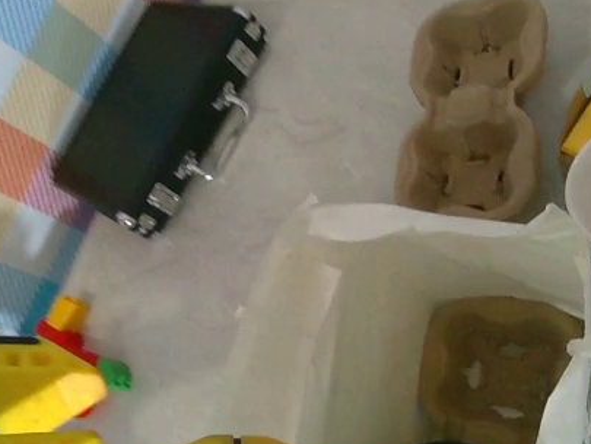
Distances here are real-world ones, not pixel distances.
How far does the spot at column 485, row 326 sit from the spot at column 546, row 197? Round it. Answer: 12 cm.
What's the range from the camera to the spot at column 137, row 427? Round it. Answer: 61 cm.
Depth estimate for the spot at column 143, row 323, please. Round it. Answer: 66 cm.
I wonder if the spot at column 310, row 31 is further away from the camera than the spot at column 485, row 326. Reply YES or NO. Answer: YES.
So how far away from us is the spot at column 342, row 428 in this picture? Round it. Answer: 33 cm.
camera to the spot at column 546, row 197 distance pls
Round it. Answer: 48 cm.
